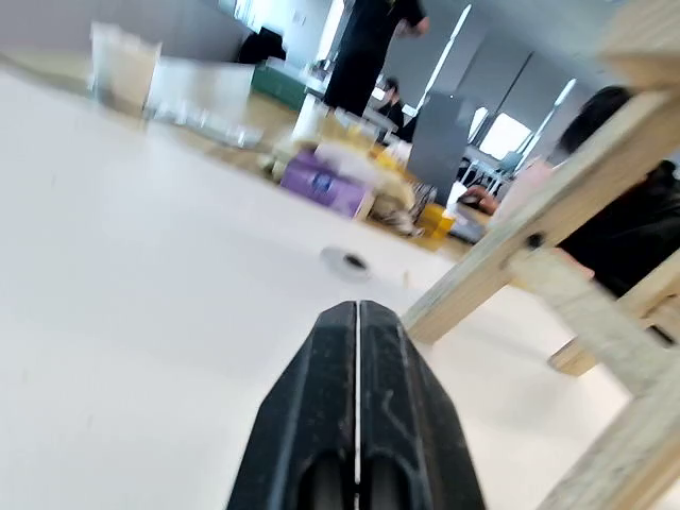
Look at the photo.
Report the depth value at pixel (497, 281).

Pixel (497, 281) has a depth from the camera of 23.1 centimetres.

Out of pixel (428, 370) and pixel (429, 346), which one is the farther away?

Between pixel (428, 370) and pixel (429, 346), the more distant from the lens is pixel (429, 346).

Please compare pixel (272, 402) and pixel (354, 288) and say which is nearer to the camera.

Of pixel (272, 402) and pixel (354, 288), the one in front from the camera's view is pixel (272, 402).

Guess how far pixel (408, 361) is from the lens.

In camera coordinates, pixel (408, 361) has a depth of 6.6 centimetres.

Is pixel (449, 283) out past 10 centimetres from the camera?

yes

